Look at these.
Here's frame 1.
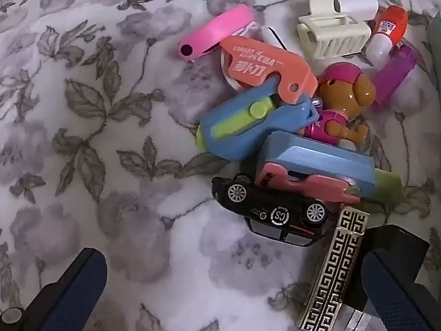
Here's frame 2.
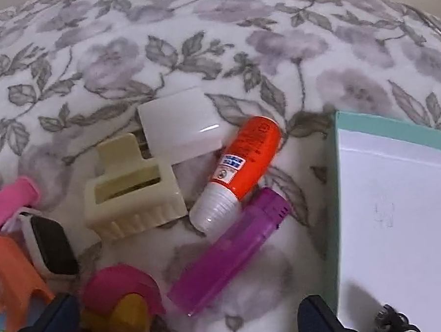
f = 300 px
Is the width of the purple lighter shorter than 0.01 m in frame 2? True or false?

false

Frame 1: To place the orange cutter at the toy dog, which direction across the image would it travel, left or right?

right

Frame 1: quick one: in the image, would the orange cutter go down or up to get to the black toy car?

down

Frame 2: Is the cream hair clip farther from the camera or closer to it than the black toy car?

farther

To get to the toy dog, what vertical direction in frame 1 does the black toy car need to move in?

up

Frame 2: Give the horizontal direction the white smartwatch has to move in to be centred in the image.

right

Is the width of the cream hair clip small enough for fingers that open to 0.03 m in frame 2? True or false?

false

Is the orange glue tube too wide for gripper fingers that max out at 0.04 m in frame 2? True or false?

false

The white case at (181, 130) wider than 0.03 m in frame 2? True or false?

true

